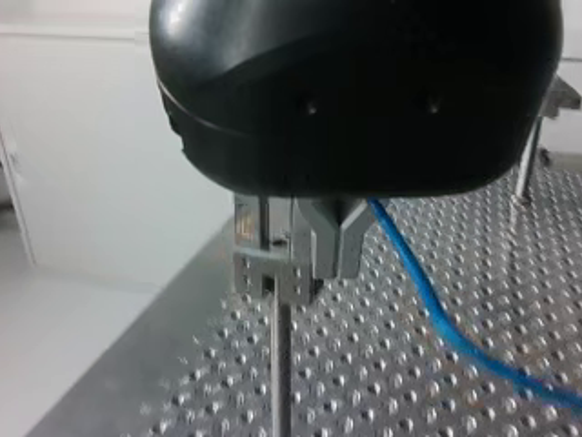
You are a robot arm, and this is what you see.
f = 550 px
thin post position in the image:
<280, 383>
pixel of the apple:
No apple in view
